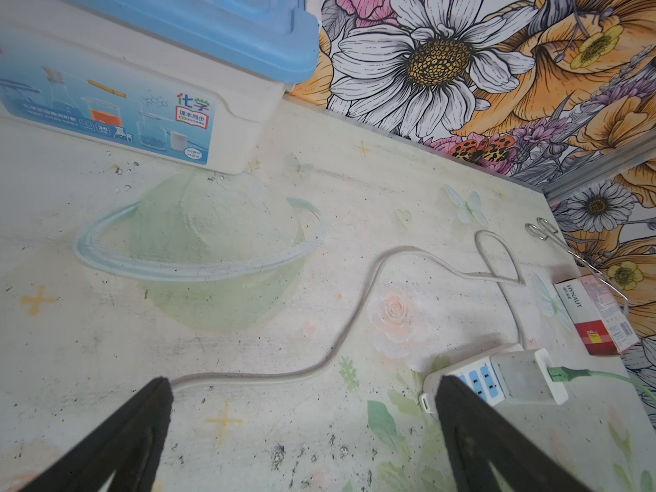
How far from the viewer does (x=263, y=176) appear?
36.9cm

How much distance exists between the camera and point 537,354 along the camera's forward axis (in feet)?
1.161

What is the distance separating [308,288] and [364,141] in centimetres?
29.5

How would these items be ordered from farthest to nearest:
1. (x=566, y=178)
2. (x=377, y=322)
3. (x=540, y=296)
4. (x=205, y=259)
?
1. (x=566, y=178)
2. (x=540, y=296)
3. (x=377, y=322)
4. (x=205, y=259)

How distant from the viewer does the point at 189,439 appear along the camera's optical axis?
228 millimetres

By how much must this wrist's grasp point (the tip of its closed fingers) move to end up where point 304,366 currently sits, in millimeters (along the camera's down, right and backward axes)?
(73, -19, -203)

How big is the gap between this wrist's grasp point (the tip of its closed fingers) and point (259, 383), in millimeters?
197

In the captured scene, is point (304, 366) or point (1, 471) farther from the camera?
point (304, 366)

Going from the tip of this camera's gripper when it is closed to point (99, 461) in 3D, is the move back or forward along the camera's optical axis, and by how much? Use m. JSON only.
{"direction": "back", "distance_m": 0.037}

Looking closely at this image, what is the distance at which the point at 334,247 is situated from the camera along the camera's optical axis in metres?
0.380

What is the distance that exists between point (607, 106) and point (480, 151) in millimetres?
232

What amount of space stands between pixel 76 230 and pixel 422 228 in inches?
18.28

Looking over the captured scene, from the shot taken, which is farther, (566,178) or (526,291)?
(566,178)

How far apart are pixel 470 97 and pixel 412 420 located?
53.5 cm

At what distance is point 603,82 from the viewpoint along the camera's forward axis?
55.0 cm

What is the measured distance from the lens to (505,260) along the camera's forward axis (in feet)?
1.856

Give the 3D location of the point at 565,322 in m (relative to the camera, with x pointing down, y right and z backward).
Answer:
(0.138, 0.457, -0.577)

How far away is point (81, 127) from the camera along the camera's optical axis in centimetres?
26.2

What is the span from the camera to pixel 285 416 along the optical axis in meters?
0.272

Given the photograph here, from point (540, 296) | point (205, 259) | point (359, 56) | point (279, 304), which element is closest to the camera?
point (205, 259)

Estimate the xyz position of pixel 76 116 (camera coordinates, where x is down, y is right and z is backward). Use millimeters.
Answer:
(-119, -248, -250)

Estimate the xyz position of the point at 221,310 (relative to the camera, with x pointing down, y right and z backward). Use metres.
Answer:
(0.062, -0.111, -0.279)

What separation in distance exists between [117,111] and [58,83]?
0.044 meters

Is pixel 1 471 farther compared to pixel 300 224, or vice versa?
pixel 300 224

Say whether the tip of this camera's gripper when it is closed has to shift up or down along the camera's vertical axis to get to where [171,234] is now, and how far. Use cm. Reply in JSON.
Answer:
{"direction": "up", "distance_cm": 6.0}

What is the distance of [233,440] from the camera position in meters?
0.244

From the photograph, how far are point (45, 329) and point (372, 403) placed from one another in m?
0.316
